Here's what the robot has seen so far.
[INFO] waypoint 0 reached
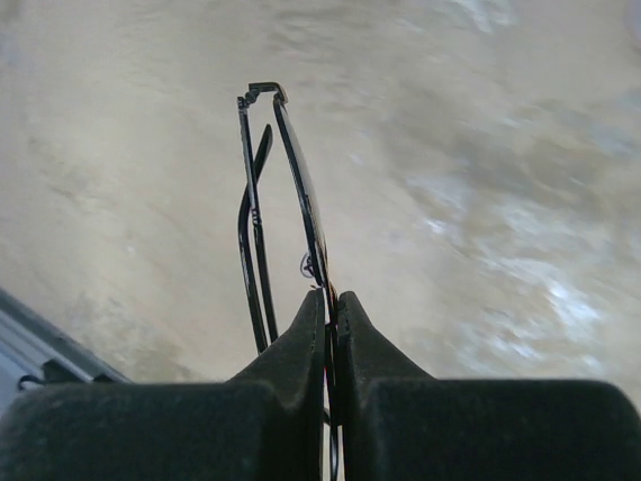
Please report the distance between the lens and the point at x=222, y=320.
approximately 12.3 inches

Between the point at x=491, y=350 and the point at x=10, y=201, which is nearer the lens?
the point at x=491, y=350

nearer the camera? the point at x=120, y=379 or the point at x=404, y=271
the point at x=404, y=271

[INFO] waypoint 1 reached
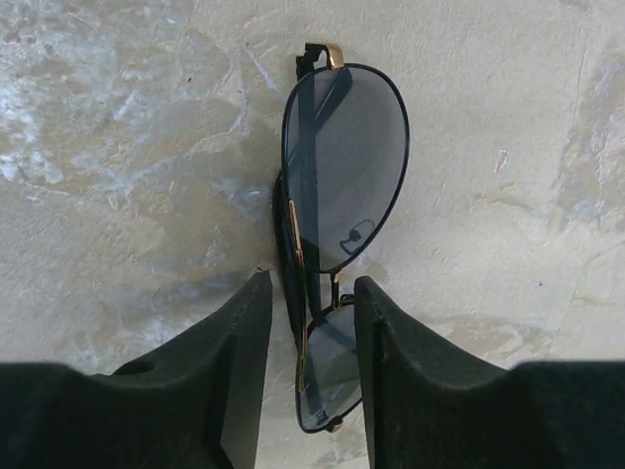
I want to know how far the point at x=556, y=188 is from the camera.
approximately 7.8 inches

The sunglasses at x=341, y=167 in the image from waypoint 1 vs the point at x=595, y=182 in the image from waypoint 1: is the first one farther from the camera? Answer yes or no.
no

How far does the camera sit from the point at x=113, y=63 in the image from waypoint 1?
approximately 4.9 inches

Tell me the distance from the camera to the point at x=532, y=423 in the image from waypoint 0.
approximately 1.4 inches

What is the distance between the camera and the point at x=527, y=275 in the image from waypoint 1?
approximately 8.3 inches

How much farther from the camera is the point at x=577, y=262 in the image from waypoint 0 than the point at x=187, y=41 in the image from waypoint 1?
2.0 inches

